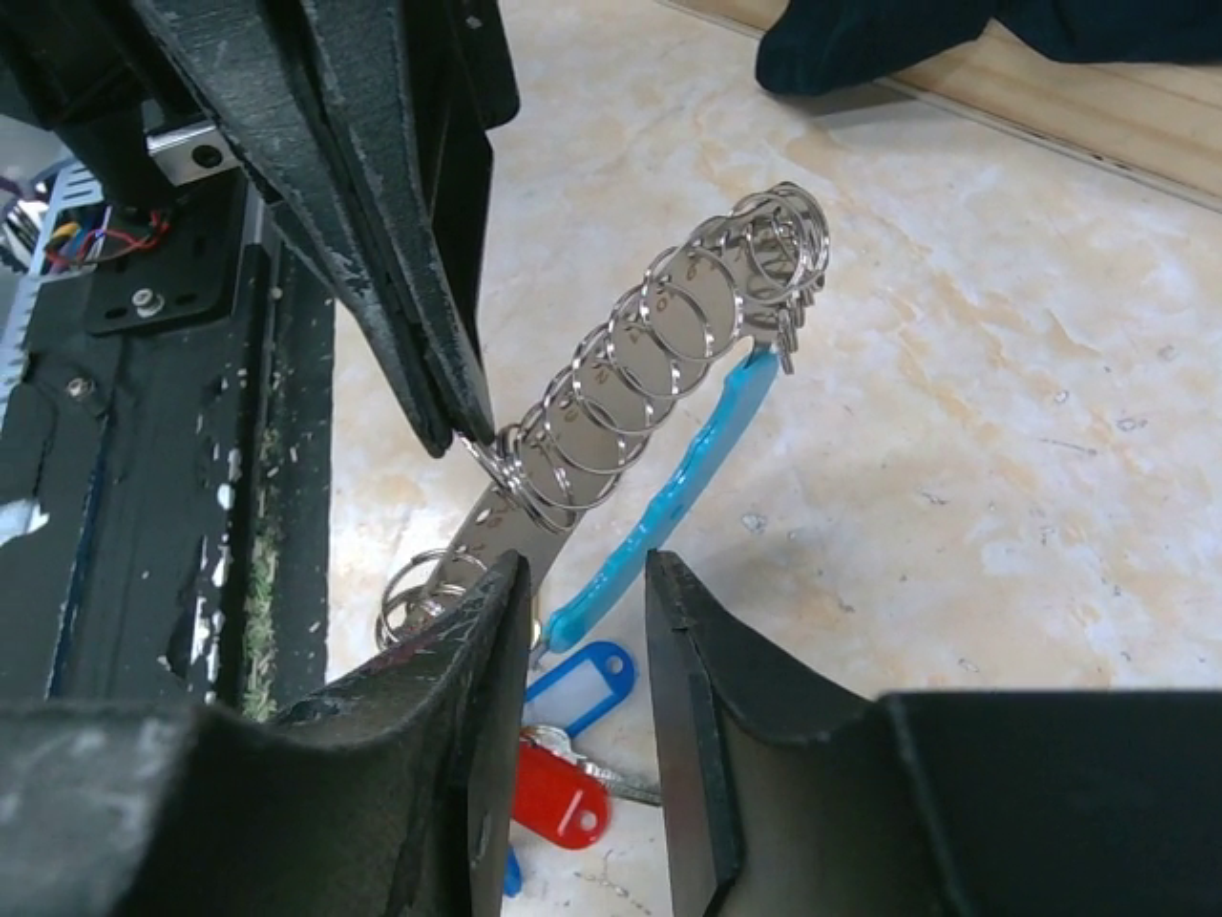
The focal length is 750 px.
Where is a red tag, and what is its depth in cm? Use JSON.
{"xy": [562, 807], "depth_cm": 22.4}
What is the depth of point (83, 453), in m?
0.324
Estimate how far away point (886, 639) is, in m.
0.251
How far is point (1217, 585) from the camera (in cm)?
24.6
